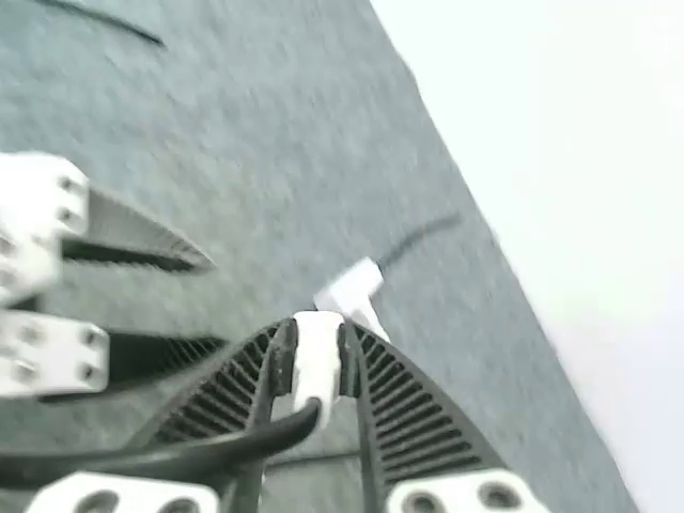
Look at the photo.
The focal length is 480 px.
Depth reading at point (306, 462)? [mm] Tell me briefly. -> Its depth is about 309 millimeters.
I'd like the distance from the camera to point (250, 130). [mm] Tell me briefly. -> 372 millimeters, roughly.
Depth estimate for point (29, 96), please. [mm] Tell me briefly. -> Roughly 296 millimeters from the viewpoint.
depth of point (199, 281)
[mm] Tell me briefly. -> Maybe 313 millimeters.
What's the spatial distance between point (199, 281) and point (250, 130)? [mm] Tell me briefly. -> Straight line: 129 millimeters.
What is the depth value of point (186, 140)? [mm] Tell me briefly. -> Its depth is about 341 millimeters.
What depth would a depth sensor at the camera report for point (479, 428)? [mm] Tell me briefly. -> The camera is 391 millimeters from point (479, 428).
